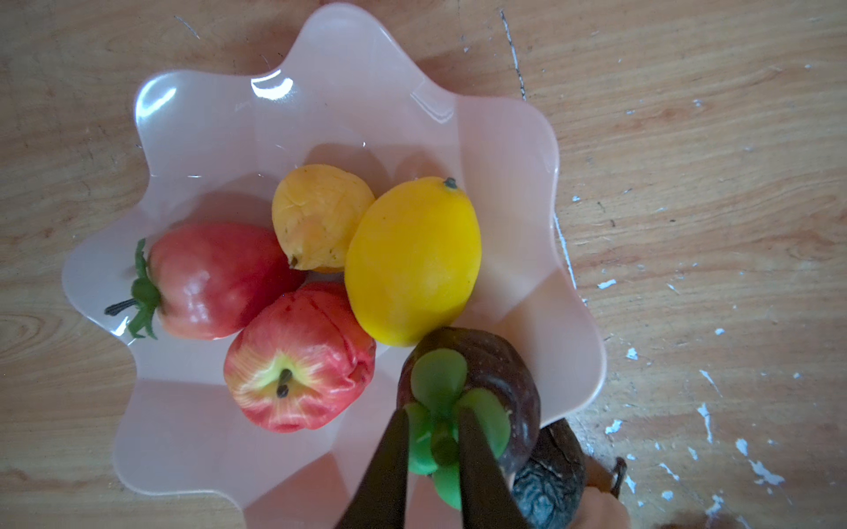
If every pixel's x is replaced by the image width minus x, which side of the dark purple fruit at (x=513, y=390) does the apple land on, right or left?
Right.
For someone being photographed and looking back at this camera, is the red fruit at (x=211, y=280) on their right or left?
Right.
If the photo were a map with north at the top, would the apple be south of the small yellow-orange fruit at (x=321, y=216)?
Yes.
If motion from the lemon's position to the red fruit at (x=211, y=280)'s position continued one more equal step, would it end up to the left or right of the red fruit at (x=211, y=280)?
Left.
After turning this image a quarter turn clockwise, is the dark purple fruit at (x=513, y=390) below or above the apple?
Below.
